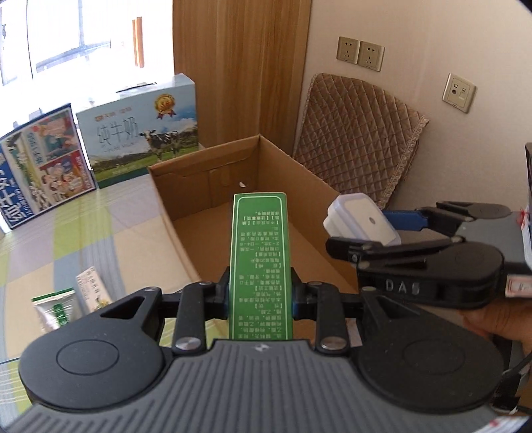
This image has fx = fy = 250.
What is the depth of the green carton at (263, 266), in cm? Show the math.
Actual size ≈ 2.9 cm
Opposite edges: (229, 266), (290, 266)
Size in the image = 290 - 229 = 61 px
Distance from the camera = focal length * actual size / size in the image = 250 * 2.9 / 61 = 11.9 cm
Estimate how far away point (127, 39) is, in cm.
76.5
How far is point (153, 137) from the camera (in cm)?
50.8
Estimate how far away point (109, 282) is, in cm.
34.3
